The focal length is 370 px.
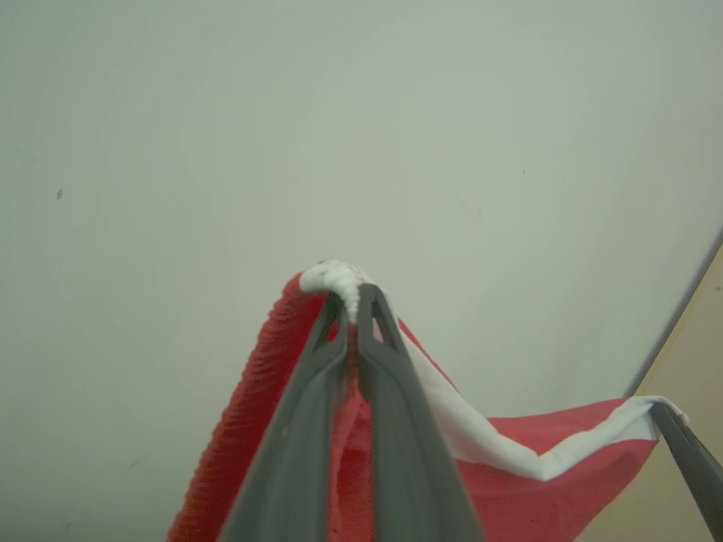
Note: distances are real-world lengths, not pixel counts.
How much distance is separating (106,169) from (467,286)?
53.3 centimetres

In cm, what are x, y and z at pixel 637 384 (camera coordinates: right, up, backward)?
(80.7, -33.1, -105.6)

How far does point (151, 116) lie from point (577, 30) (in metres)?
0.672

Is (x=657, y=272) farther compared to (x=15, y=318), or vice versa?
(x=657, y=272)

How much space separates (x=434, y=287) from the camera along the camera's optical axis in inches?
23.53

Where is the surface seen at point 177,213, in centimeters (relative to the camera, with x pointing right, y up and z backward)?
(-19.6, 6.2, -38.5)

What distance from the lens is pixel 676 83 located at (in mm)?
792

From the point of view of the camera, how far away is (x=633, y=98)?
0.729 m

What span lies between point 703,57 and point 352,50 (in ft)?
2.679

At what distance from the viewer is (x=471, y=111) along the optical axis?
1.827ft

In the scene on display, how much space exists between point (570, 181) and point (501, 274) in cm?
23.1

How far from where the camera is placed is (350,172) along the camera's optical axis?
48.2cm

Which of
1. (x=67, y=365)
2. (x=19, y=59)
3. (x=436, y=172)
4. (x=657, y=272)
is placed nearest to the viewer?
(x=19, y=59)

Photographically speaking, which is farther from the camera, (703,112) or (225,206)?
(703,112)

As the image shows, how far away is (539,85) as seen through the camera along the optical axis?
24.04 inches

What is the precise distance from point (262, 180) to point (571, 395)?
35.32 inches

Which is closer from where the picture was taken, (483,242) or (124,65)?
(124,65)

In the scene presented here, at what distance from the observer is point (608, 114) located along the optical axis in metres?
0.706

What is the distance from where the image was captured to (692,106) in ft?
2.623

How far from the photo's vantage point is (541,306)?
2.461 ft

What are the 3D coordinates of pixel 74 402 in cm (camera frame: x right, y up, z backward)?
(-30.6, -14.0, -36.4)

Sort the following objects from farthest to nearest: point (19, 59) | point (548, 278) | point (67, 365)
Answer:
point (548, 278)
point (67, 365)
point (19, 59)

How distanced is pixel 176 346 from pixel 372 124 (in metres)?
0.367
